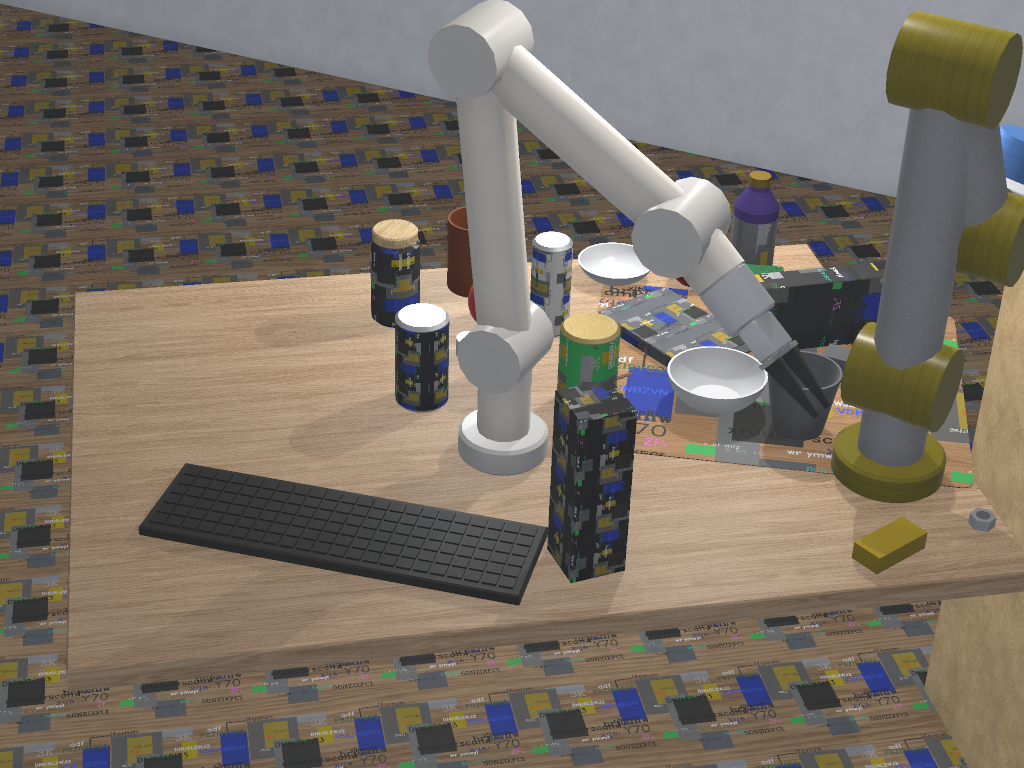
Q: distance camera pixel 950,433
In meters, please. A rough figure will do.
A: 2.2 metres.
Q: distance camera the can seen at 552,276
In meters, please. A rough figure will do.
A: 2.3 metres.
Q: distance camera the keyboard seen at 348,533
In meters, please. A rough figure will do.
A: 2.0 metres.
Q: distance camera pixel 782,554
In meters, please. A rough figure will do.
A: 2.0 metres.
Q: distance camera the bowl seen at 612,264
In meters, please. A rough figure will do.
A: 2.5 metres.
